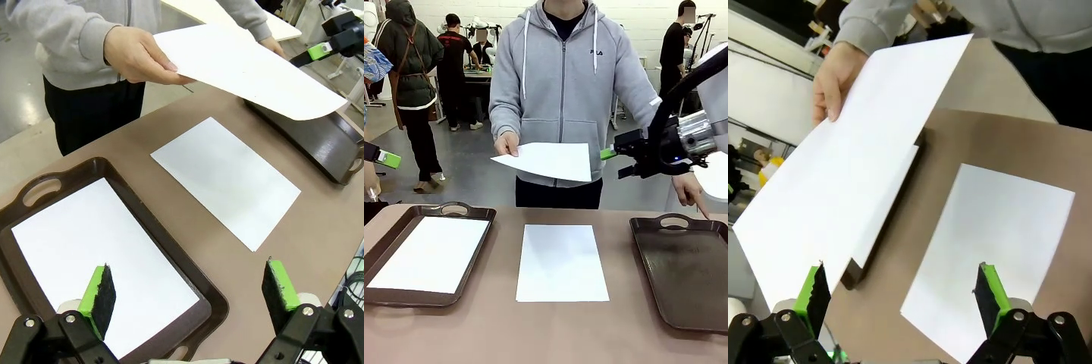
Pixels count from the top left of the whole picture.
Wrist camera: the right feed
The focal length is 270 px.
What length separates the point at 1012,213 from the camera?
38.8 centimetres

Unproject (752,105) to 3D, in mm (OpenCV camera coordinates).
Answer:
(-2120, -1051, 3194)

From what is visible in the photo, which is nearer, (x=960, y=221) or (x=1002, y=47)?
(x=960, y=221)

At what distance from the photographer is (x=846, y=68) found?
324mm

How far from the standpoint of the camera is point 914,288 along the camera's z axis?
0.469 metres

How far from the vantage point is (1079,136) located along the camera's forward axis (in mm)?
343

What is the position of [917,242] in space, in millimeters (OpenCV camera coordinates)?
(14, 112, 503)

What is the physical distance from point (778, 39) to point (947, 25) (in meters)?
2.659

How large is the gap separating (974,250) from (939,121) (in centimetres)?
28.1

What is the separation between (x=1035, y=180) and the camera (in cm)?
37.7

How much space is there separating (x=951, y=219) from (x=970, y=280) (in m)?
0.112

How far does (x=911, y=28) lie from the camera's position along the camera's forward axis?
2.764 metres

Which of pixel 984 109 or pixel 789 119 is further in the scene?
pixel 789 119

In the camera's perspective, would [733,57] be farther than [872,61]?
Yes

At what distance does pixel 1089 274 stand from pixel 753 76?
394.8 cm

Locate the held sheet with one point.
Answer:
(845, 174)

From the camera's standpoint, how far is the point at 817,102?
1.108 feet

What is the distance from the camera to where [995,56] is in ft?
5.666
